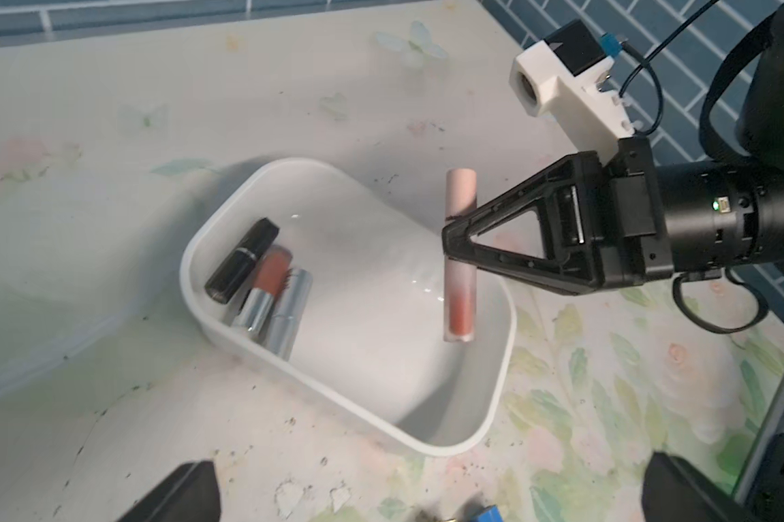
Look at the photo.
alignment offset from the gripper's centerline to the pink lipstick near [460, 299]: right 17 millimetres / down 67 millimetres
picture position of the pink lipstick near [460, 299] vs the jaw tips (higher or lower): higher
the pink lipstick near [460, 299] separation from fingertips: 155 millimetres
